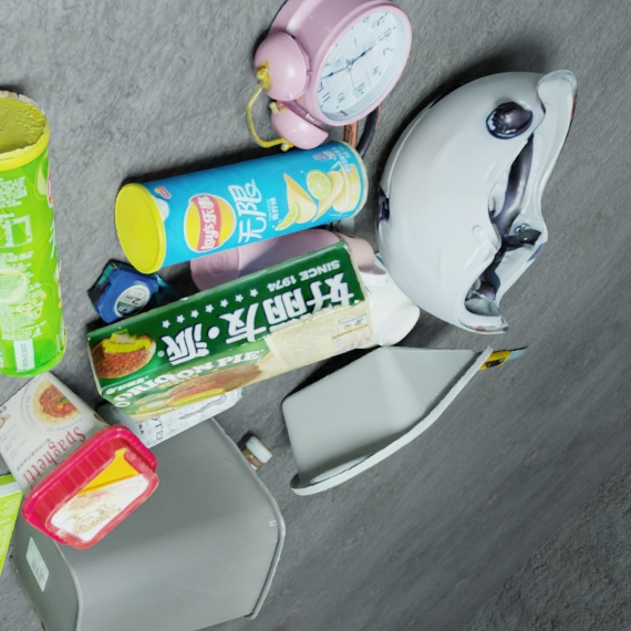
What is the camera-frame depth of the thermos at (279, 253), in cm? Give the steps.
Edges: (190, 267), (372, 248)
Physical size parallel to the image plane ≈ 17.1 cm
Apparent size = sqrt((372 - 190)^2 + (267 - 248)^2) = 183 px
Focal length ≈ 1020 px
Depth = focal length * physical size / apparent size = 1020 * 17.1 / 183 = 95.3 cm
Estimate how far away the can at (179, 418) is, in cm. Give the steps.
Edges: (98, 413), (242, 397)
Physical size parallel to the image plane ≈ 14.5 cm
Apparent size = sqrt((242 - 98)^2 + (413 - 397)^2) = 145 px
Depth = focal length * physical size / apparent size = 1020 * 14.5 / 145 = 102.0 cm
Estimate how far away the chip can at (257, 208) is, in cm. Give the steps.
Edges: (116, 233), (367, 182)
Physical size parallel to the image plane ≈ 21.1 cm
Apparent size = sqrt((367 - 116)^2 + (233 - 182)^2) = 256 px
Depth = focal length * physical size / apparent size = 1020 * 21.1 / 256 = 84.1 cm
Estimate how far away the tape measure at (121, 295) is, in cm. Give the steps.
Edges: (137, 271), (103, 323)
Physical size parallel to the image plane ≈ 5.3 cm
Apparent size = sqrt((137 - 103)^2 + (323 - 271)^2) = 62 px
Depth = focal length * physical size / apparent size = 1020 * 5.3 / 62 = 87.2 cm
